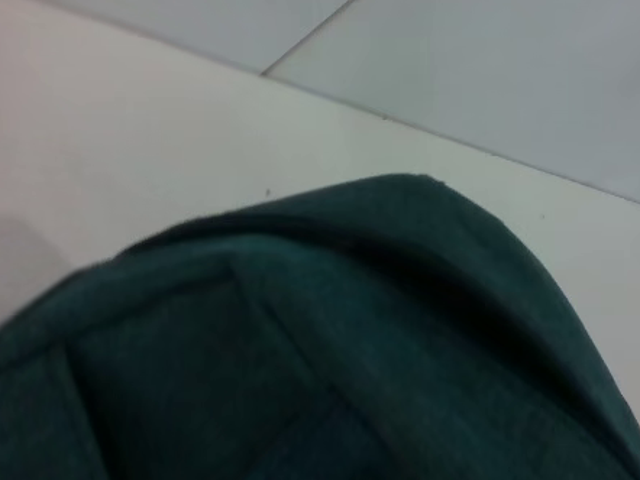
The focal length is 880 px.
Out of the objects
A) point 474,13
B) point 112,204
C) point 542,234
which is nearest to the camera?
point 112,204

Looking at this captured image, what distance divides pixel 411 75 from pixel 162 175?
0.193 m

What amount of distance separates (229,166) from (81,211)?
9.8cm

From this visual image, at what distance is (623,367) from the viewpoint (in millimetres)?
666

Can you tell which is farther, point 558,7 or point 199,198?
point 558,7

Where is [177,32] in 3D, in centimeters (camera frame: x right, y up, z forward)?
(-7.2, 10.6, 45.0)

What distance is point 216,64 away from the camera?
47.9 cm

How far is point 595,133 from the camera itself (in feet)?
2.202

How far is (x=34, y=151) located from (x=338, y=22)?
181 millimetres

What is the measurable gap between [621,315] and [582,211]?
0.312ft

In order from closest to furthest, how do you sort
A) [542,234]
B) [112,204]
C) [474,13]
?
1. [112,204]
2. [474,13]
3. [542,234]

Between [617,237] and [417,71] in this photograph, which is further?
[617,237]

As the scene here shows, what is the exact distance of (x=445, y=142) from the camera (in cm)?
62.7

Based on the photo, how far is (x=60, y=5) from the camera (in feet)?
1.356

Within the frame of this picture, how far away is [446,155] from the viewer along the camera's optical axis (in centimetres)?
62.0

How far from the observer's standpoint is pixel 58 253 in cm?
35.7

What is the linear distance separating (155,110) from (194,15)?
0.054 metres

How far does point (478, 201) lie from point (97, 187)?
316 millimetres

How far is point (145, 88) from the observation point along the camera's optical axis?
1.415 ft

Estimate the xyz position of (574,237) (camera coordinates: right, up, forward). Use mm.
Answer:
(205, 2, 705)

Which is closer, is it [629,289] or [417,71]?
[417,71]

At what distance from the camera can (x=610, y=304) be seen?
2.294 feet

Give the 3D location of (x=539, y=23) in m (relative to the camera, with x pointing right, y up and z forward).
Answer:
(0.129, 0.128, 0.511)
